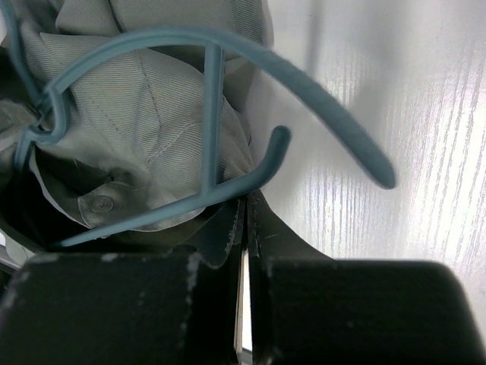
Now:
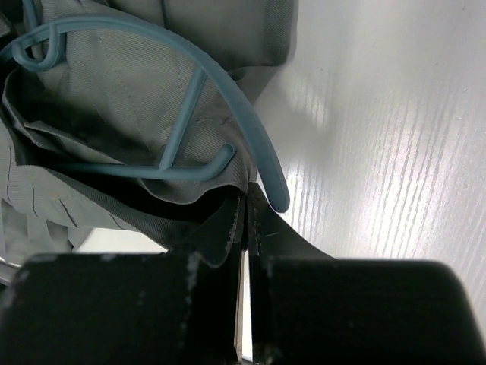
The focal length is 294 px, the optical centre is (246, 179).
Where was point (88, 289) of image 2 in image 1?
on the gripper
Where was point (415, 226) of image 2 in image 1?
[447, 199]
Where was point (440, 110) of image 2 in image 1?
[468, 43]
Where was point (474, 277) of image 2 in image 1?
out of view
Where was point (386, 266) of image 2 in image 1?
on the gripper
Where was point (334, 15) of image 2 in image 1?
out of view
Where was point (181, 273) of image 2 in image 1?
on the gripper
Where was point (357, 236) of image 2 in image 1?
[374, 216]
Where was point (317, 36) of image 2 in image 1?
out of view
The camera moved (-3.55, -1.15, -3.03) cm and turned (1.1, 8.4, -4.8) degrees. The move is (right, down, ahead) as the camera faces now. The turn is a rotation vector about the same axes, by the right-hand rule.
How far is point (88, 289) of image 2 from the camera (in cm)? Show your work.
Match in image 1: it moves with the camera, so can't triangulate
Depth by eye ≈ 3.9 cm
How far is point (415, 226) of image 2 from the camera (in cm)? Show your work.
Match in image 1: (447, 199)
Lens distortion: small
Corrected for the turn = (447, 199) rotated by (-1.1, -8.4, 4.8) degrees = (387, 217)
Shift in x = 387 − 415 = -28 px
Pixels from centre = 387 − 246 = 141 px
Depth = (focal length × move right − pixels from centre × move ahead) ÷ shift = (294 × (-3.55) − 141 × (-3.03)) ÷ (-28) = (-1043.7 − (-427.23)) ÷ (-28) = -616.47 ÷ (-28) = 22.0 cm
